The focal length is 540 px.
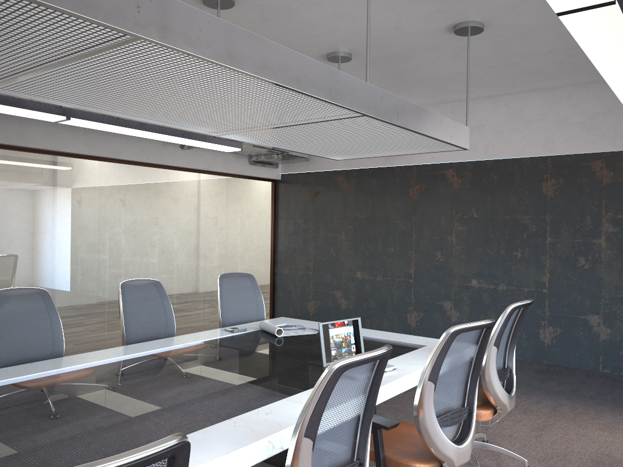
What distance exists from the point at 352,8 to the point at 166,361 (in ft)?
9.88

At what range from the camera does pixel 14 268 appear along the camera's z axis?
19.2 ft

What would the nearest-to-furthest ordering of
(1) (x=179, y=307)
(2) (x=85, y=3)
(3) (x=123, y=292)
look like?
(2) (x=85, y=3) < (3) (x=123, y=292) < (1) (x=179, y=307)

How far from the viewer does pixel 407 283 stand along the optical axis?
773 cm

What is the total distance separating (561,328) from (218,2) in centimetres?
528

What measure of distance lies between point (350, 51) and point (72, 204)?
367cm

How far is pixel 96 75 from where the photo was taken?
2597 mm

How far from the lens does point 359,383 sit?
6.85 feet

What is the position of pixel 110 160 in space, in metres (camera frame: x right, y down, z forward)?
(-2.50, -0.90, 6.71)

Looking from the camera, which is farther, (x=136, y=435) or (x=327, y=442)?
(x=136, y=435)

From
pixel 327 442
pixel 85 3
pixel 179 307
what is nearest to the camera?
pixel 85 3

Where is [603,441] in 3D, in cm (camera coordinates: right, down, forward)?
(223, 159, 412)

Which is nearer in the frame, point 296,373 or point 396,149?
point 296,373

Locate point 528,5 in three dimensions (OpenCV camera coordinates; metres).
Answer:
(1.68, -1.77, 4.18)

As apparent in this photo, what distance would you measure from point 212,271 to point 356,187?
254 cm

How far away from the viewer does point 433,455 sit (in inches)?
103

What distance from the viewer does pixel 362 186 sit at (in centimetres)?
819

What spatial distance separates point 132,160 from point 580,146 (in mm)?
5489

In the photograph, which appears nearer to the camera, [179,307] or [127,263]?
[127,263]

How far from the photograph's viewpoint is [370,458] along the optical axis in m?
2.77

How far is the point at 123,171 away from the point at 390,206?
12.2 ft

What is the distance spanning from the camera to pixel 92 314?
259 inches

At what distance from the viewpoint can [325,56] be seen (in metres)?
5.46
